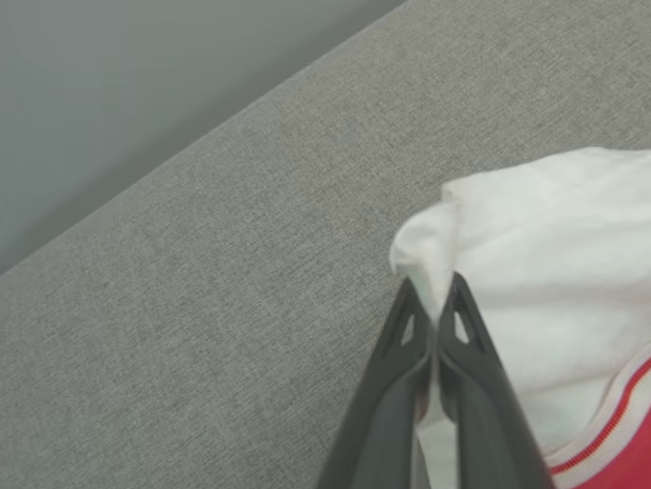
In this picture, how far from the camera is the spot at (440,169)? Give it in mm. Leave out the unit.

195

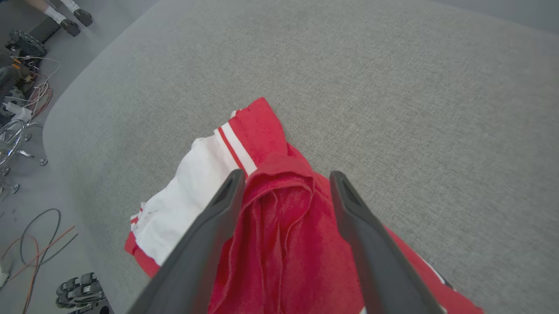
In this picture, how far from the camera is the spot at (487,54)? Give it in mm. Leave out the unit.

188

